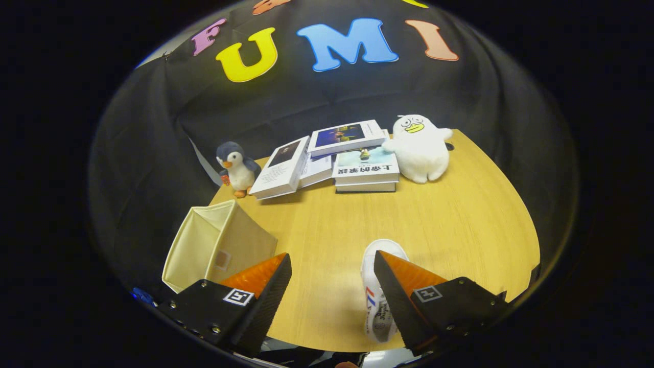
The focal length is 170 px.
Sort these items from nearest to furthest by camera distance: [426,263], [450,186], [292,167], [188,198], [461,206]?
[426,263] → [461,206] → [450,186] → [292,167] → [188,198]

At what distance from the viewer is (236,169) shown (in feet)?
1.684

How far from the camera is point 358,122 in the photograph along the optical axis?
0.578 meters

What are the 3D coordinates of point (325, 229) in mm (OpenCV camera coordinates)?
(-15, 107, 394)

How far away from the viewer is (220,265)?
0.203 m

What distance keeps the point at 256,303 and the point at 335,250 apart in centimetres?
29.4

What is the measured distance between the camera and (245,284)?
0.084m

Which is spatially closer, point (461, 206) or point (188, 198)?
point (461, 206)

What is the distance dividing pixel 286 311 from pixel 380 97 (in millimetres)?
861

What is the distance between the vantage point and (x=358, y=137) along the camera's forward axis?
0.483 metres

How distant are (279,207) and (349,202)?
0.215 m

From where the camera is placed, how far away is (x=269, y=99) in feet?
2.042

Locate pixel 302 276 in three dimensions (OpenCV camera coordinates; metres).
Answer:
(-0.064, 0.214, 0.317)

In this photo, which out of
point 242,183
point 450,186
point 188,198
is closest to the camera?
point 450,186

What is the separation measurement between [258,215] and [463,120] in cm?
98.8

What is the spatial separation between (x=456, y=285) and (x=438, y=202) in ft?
1.113

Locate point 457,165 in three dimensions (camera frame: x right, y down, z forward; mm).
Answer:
(385, -87, 403)

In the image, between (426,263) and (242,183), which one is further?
(242,183)

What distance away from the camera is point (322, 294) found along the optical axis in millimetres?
276

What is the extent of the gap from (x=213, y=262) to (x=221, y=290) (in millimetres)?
184

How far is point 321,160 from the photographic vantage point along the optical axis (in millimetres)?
499

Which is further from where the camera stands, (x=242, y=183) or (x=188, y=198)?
(x=188, y=198)

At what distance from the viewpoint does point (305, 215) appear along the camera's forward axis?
0.445m
